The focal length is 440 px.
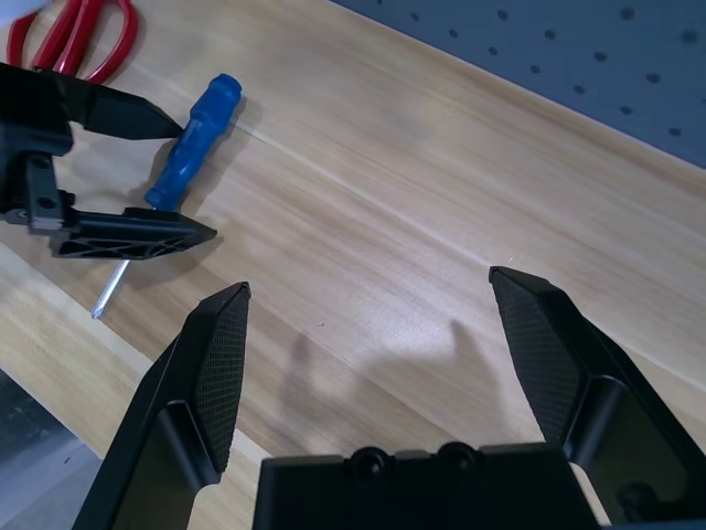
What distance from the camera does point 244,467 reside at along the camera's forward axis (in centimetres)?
21.5

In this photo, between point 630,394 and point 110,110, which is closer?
point 630,394

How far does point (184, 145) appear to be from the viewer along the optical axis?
0.800 feet

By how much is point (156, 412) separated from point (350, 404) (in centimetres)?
14.7

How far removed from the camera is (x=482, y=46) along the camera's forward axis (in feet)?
0.739

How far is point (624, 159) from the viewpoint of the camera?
0.723 ft

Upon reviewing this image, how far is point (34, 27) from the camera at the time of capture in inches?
11.19

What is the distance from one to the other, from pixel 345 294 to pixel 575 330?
0.477 feet

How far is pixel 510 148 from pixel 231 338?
0.186 m

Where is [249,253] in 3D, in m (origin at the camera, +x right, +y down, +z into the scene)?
(-0.053, -0.006, 0.238)

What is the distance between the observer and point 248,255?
0.780ft

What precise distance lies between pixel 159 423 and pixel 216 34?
260mm

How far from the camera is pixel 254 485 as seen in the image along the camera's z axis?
0.213m

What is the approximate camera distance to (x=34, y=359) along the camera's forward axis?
0.793ft

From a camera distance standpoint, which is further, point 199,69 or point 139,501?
point 199,69

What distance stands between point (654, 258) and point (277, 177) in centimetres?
19.8

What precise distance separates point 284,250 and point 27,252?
160mm

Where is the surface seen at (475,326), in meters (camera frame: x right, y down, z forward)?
(0.063, 0.030, 0.215)

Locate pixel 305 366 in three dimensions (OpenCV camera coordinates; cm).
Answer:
(-2.2, 5.1, 22.1)

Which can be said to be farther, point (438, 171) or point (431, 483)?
point (438, 171)

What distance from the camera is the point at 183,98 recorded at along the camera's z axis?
26.1cm
